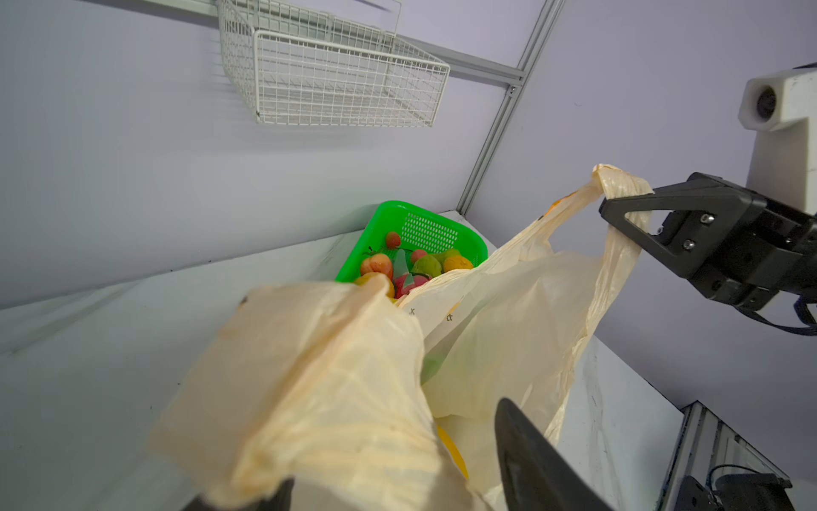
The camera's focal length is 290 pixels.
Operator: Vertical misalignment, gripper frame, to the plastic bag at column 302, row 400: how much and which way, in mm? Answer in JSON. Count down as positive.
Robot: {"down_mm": -11}
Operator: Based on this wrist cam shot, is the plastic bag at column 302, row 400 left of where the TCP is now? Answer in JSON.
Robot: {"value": true}
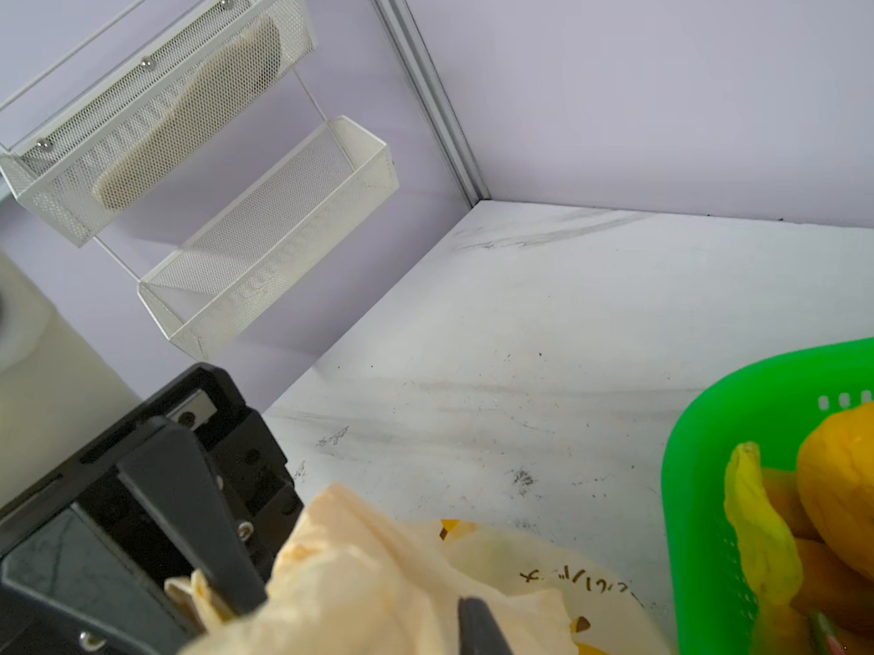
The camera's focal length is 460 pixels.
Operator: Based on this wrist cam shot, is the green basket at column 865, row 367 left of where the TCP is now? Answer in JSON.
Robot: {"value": false}
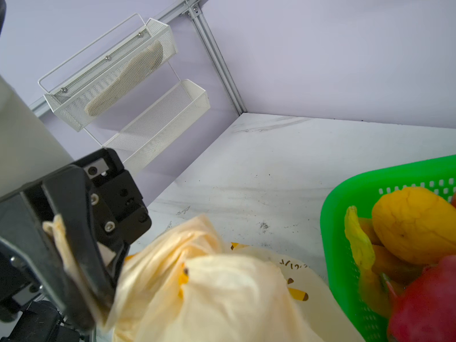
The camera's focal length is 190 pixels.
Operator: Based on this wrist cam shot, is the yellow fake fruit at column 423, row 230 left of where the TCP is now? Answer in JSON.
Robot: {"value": false}
